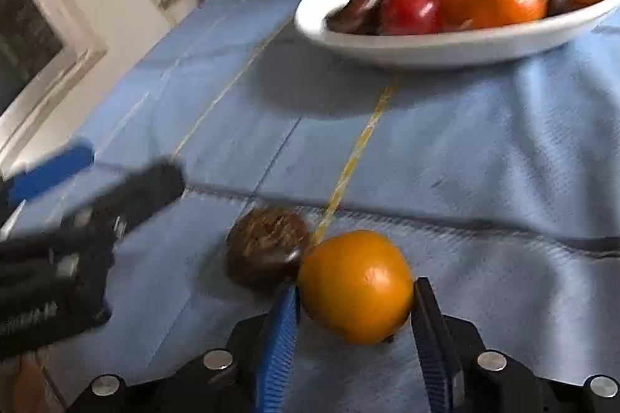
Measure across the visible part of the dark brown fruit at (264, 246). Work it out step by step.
Actual span ≈ 3.9 cm
Edge pixels: (247, 288), (282, 206)
Span in the image = √((282 − 247)² + (288 − 206)²) = 89 px
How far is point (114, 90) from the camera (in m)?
0.452
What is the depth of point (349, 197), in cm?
18.1
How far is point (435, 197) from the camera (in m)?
0.164
